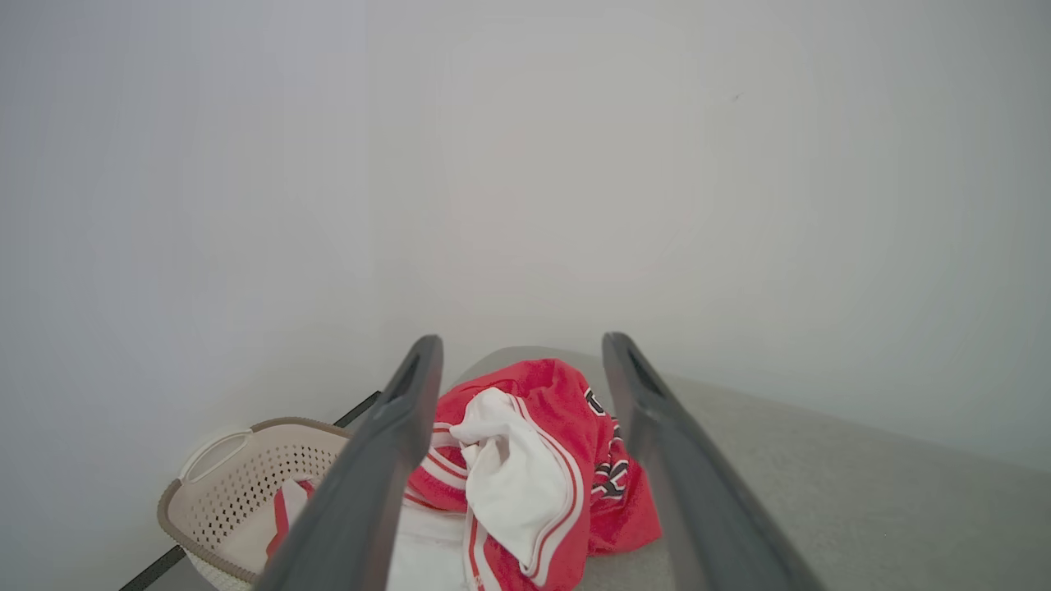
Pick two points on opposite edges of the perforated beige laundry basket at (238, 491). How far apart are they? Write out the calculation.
True span ≈ 23.6 cm
Opposite edges: (192, 562), (288, 418)
Span in the image = √((288 − 192)² + (562 − 418)²) = 173 px
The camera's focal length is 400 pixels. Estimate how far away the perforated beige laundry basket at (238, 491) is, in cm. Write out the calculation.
Distance from the camera = focal length × true span ÷ span in the image = 400 × 23.6 ÷ 173 = 54.6 cm
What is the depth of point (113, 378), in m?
0.429
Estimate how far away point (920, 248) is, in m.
0.483
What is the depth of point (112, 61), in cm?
37.4
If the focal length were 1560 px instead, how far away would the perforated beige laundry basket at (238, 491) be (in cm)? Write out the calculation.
Distance from the camera = focal length × true span ÷ span in the image = 1560 × 23.6 ÷ 173 = 212.8 cm
